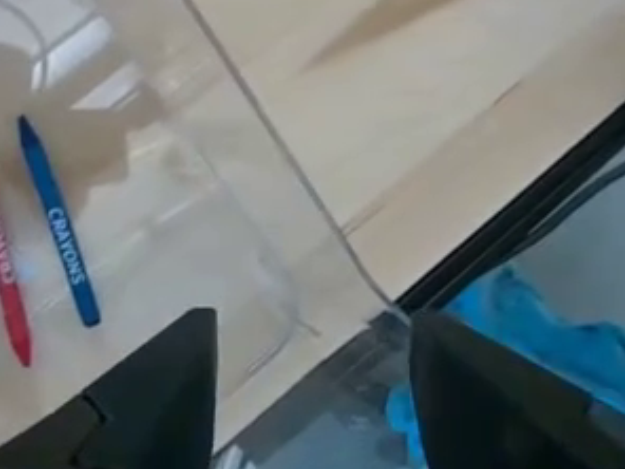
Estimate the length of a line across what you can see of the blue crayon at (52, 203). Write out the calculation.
Actual size: about 9.1 cm
Endpoints: (23, 116), (93, 326)
Size in the image = sqrt((93 - 23)^2 + (326 - 116)^2) = 221 px
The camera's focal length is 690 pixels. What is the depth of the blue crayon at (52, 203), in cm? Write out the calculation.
Depth = focal length * actual size / size in the image = 690 * 9.1 / 221 = 28.4 cm
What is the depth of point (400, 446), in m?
0.372
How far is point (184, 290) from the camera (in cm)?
30.8
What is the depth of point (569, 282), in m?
1.598
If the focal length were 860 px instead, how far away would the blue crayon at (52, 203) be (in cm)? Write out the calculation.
Depth = focal length * actual size / size in the image = 860 * 9.1 / 221 = 35.4 cm
